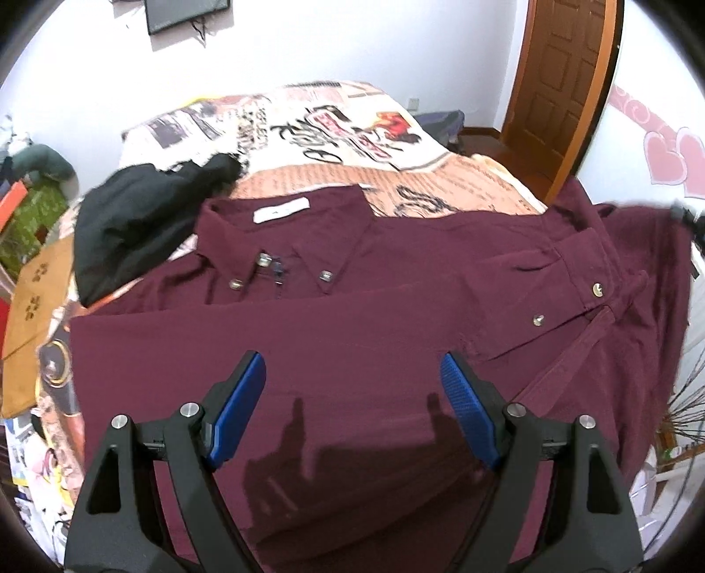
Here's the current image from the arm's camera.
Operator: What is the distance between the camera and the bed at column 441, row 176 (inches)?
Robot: 15.8 inches.
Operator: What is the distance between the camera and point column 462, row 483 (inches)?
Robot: 4.5 inches.
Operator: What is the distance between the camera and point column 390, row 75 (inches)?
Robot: 48.2 inches.
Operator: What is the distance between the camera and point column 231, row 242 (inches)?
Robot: 9.5 inches.
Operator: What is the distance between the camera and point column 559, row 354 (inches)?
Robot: 6.4 inches.
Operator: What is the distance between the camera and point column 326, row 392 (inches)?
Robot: 7.0 inches.
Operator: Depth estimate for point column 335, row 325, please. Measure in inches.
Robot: 8.5 inches.
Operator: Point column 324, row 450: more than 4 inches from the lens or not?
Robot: Yes.
